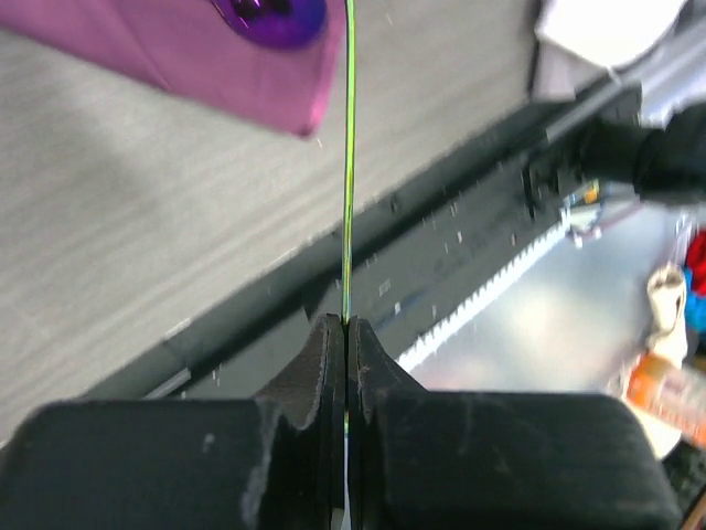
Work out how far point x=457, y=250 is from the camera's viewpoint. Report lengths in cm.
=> Approx. 39.4 centimetres.
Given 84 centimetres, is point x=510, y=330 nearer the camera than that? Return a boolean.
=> True
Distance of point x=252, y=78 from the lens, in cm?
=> Approx. 22.3 centimetres.
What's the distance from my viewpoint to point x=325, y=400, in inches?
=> Approx. 2.9 inches.
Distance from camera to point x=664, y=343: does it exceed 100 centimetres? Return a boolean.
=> False
